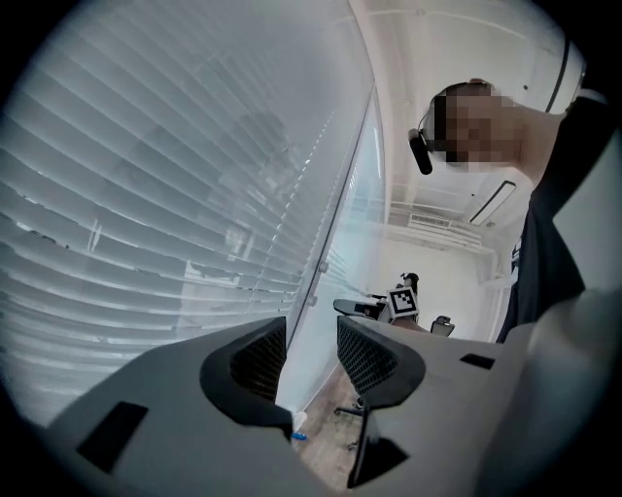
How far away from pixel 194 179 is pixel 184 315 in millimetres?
171

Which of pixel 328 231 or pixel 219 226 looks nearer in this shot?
pixel 219 226

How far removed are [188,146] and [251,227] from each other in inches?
5.49

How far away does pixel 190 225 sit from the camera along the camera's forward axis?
0.474 ft

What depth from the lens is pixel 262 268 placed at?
0.852 ft

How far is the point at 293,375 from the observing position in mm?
487

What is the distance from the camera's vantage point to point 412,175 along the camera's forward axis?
2256 mm

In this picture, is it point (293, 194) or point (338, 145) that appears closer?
point (293, 194)

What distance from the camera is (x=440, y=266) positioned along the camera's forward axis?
2873mm

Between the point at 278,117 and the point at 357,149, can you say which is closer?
the point at 278,117

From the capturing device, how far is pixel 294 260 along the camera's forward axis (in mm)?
333

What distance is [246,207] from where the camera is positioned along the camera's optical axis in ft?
0.670

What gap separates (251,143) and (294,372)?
2.385 ft

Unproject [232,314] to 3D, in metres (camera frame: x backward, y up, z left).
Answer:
(-0.216, -0.111, 0.128)

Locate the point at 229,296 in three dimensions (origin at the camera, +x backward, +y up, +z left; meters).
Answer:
(-0.208, -0.078, 0.125)

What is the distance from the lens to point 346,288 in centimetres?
85.7

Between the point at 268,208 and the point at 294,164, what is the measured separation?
0.347 ft

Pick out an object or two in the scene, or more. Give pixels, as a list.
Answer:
- blinds (147,194)
